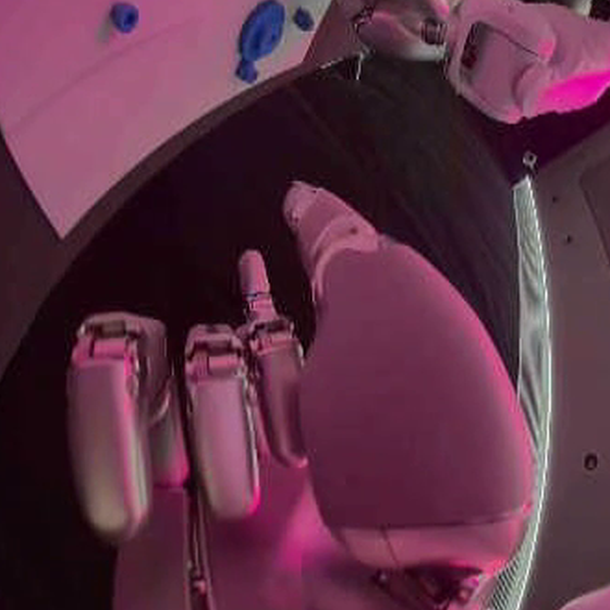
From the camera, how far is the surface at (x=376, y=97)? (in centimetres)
110.1

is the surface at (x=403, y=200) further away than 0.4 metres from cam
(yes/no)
yes

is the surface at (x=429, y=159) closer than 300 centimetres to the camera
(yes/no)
yes

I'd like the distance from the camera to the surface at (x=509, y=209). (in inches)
68.6

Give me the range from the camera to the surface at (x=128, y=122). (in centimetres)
15.6

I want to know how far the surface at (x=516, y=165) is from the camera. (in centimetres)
185.1

